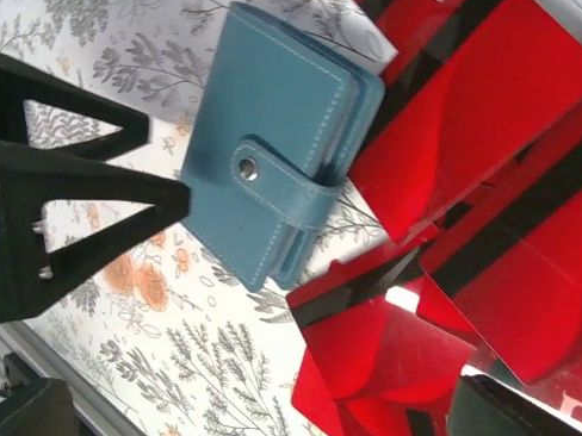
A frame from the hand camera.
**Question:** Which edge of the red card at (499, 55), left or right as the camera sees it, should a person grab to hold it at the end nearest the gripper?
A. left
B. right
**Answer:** A. left

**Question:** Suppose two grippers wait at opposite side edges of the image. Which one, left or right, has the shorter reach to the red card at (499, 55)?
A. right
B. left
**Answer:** A. right

